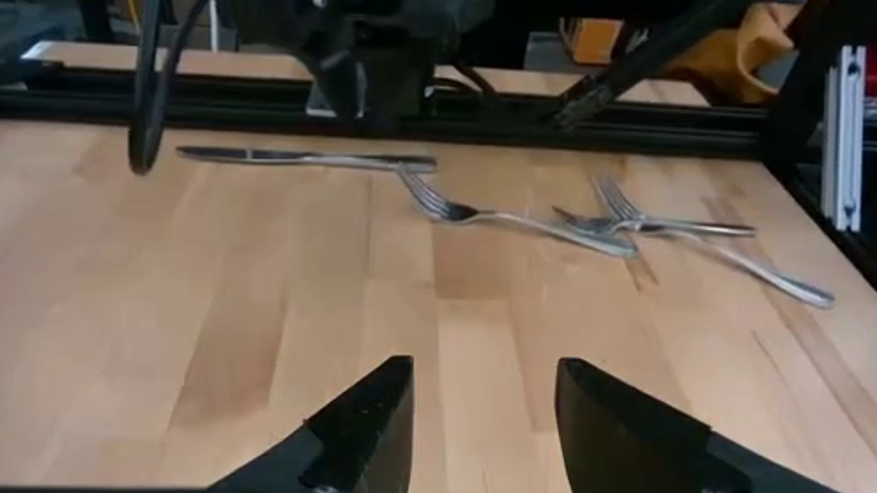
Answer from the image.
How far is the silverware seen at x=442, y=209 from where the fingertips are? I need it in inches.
Roughly 13.3 inches

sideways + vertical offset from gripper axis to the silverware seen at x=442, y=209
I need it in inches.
Right 0.4 inches and down 1.6 inches

